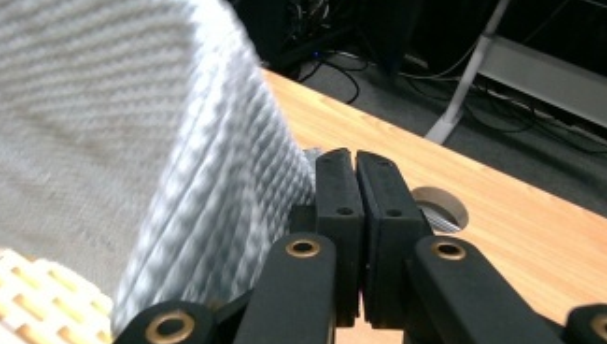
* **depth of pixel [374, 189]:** 8.8 cm
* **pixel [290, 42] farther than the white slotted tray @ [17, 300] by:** 141.7 cm
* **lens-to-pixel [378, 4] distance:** 165.5 cm
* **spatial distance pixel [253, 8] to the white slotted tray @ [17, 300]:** 138.0 cm
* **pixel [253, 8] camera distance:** 142.9 cm
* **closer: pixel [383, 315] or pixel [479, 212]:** pixel [383, 315]
